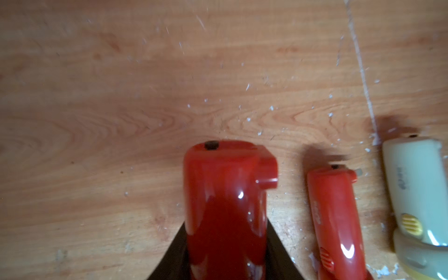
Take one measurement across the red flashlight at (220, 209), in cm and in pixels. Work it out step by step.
True size ≈ 3.3 cm
Opposite edges: (185, 209), (266, 209)
Size in pixels = 266 − 185 = 81 px
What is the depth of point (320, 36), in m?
0.170
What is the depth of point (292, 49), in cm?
16.9
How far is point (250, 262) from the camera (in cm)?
6.2
